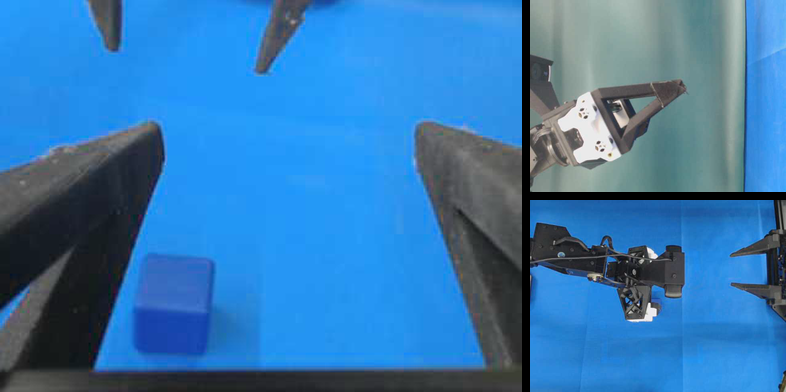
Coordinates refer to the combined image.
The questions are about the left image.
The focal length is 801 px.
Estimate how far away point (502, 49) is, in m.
0.73
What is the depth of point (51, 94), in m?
0.59
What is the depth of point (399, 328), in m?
0.47
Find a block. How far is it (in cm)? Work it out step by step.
Pixel: (174, 303)
Edges: (169, 353), (176, 255)
Apparent size = √((176 − 169)² + (353 − 255)²) = 98 px
Physical size ≈ 5.2 cm
Distance = focal length × physical size ÷ apparent size = 801 × 5.2 ÷ 98 = 42.5 cm
